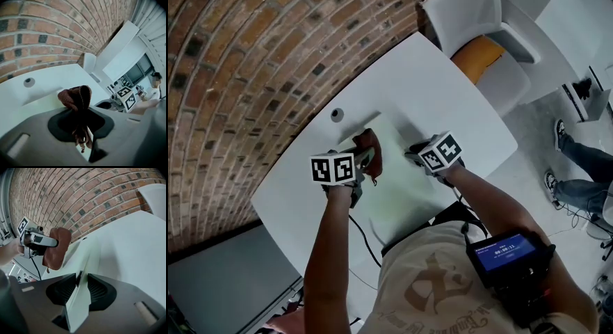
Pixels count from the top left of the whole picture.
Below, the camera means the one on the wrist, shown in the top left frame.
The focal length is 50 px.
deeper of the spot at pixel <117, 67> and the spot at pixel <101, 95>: the spot at pixel <117, 67>
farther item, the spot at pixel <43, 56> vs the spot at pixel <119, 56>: the spot at pixel <119, 56>
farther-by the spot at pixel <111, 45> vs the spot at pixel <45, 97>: 541 mm
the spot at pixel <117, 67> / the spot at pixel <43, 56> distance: 2272 mm
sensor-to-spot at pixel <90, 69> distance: 830 mm
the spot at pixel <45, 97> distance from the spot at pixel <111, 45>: 1105 mm
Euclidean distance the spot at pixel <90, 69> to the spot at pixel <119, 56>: 1639 mm
